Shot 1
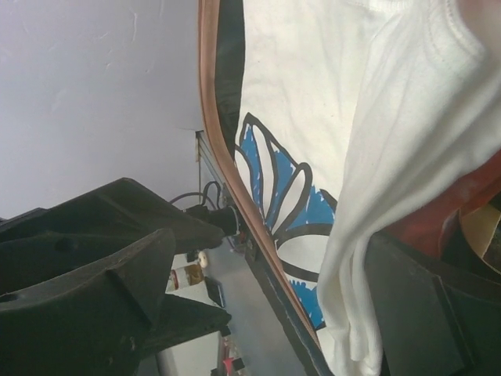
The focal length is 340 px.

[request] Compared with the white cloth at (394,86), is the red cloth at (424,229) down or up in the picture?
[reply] Down
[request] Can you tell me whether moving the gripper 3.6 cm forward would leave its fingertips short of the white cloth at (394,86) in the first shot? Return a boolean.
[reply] False
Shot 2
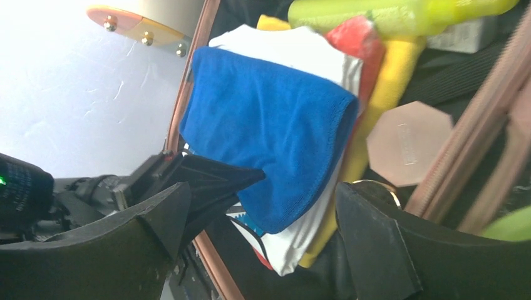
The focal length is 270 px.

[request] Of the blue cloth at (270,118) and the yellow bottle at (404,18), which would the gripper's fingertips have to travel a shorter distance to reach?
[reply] The blue cloth
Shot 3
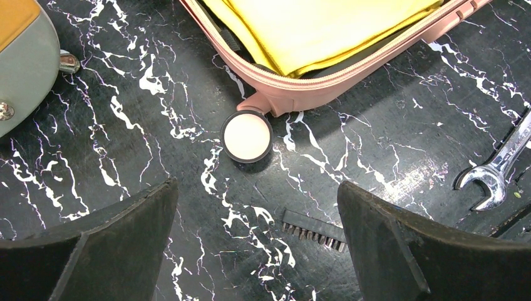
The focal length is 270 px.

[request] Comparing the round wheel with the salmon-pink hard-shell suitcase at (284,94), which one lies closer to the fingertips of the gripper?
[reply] The salmon-pink hard-shell suitcase
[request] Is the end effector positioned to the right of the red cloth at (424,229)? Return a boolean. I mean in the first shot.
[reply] False
